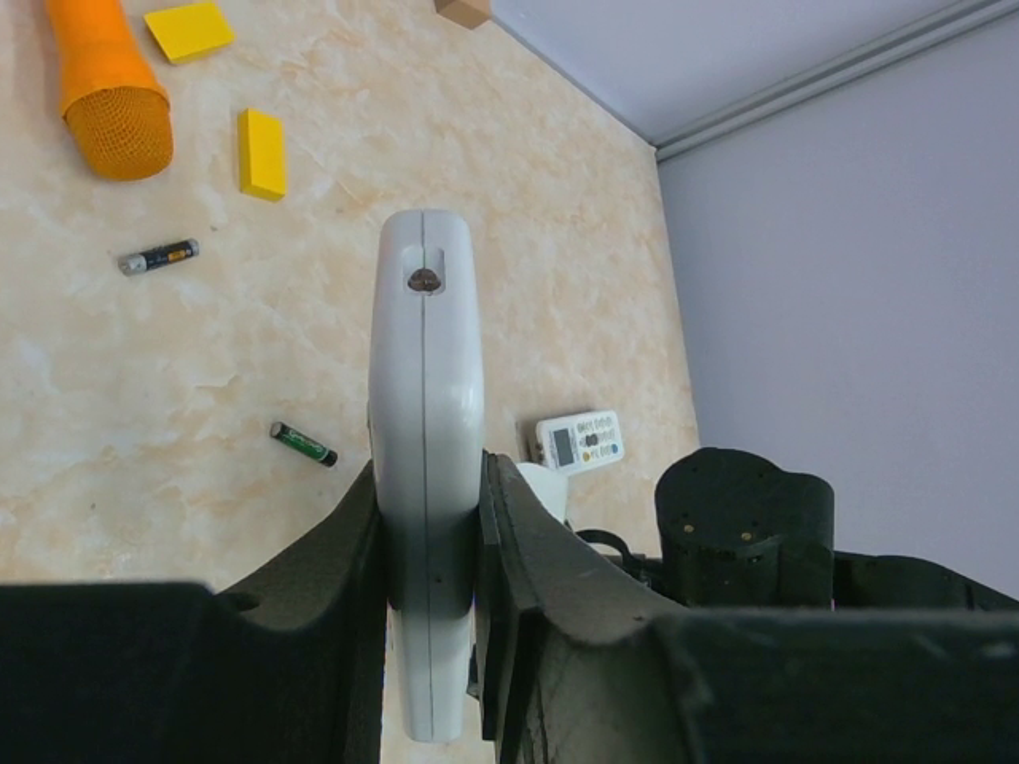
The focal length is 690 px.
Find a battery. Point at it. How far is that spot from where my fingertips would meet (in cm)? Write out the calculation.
Where the fingertips would meet: at (442, 471), depth ~ 14.9 cm
Battery: at (303, 444), depth ~ 39.3 cm
Forward = object depth - fingertip depth = 39.3 - 14.9 = 24.4 cm
Right of the fingertips ~ -8.0 cm
Down from the fingertips ~ 1.6 cm
Straight-line distance = sqrt(forward**2 + right**2 + down**2) = sqrt(24.4**2 + (-8.0)**2 + 1.6**2) = 25.7 cm
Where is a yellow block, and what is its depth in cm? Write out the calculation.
Position in the image: (260, 128)
Edge pixels: (262, 113), (262, 198)
Apparent size = 198 - 113 = 85 px
Real size ~ 5.3 cm
Depth = focal length * real size / apparent size = 690 * 5.3 / 85 = 43.0 cm
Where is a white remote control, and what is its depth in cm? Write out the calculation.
Position in the image: (578, 441)
Edge pixels: (573, 416), (582, 470)
Apparent size = sqrt((582 - 573)**2 + (470 - 416)**2) = 55 px
Real size ~ 4.6 cm
Depth = focal length * real size / apparent size = 690 * 4.6 / 55 = 57.7 cm
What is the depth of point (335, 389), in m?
0.430
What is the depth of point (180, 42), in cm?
37.8
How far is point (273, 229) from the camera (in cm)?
41.8
